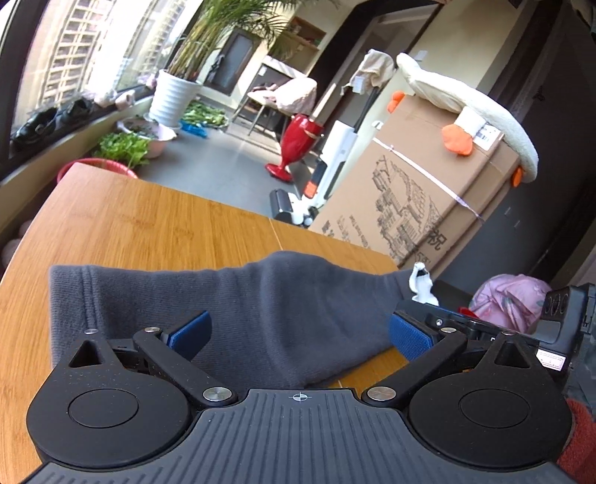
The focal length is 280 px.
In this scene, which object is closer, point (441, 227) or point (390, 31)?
point (441, 227)

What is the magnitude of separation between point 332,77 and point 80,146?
3387 millimetres

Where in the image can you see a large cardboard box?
[421, 186]

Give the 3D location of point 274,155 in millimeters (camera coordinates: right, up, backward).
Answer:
(-233, 877, -2598)

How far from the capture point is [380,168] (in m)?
0.81

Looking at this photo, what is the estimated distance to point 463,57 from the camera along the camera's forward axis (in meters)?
0.95

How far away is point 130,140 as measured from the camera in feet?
3.51

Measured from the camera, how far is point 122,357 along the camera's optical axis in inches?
3.09

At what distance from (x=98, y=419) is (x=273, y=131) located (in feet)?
11.10

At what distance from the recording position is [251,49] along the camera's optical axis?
9.551 feet

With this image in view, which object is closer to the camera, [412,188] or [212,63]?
[412,188]

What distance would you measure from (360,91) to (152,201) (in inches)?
50.74

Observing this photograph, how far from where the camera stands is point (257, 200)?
164.4 centimetres

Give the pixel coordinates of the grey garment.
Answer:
(238, 297)

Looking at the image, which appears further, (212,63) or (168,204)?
(212,63)

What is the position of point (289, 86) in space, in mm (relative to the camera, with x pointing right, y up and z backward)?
(-105, 1816, -2811)

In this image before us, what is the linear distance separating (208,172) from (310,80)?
1963mm

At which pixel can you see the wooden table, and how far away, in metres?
[157, 227], 0.234 metres

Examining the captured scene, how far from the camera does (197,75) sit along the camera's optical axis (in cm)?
155.9

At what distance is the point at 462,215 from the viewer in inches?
22.61
